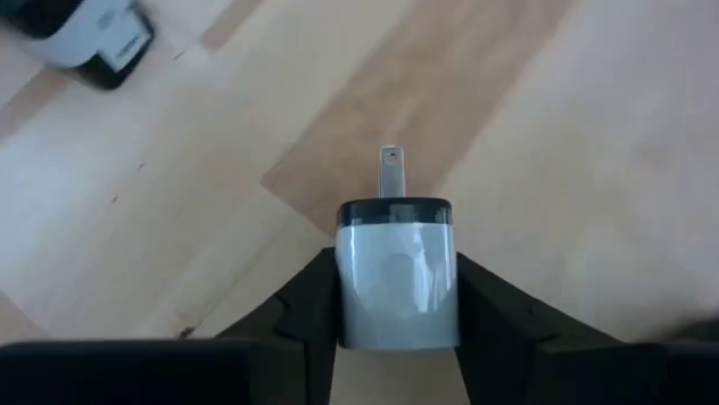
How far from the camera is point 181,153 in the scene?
119 mm

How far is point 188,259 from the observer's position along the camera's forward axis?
0.112 m

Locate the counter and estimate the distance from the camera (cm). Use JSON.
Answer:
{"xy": [586, 167], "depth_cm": 11.8}

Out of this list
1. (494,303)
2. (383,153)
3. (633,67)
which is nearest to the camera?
(494,303)

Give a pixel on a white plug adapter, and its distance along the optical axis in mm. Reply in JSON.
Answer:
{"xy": [395, 282], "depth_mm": 82}

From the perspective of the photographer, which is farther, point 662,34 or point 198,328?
point 662,34

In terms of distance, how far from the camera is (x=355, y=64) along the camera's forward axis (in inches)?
4.97

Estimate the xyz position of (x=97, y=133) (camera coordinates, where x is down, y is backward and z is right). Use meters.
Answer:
(-0.023, -0.121, -0.086)

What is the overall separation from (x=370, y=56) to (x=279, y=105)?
35 mm

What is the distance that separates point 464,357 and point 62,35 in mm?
140

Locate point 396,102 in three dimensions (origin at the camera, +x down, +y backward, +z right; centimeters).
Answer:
(-3.3, -12.3, 1.2)

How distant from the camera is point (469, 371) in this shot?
8.4 cm

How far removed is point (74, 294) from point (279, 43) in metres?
0.102

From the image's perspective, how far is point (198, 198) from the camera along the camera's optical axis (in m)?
0.116

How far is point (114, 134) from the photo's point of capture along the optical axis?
4.74 inches

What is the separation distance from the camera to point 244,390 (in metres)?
0.038

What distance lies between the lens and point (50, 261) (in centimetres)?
11.2

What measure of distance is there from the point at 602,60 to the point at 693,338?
91 mm

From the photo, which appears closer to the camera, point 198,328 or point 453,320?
point 453,320
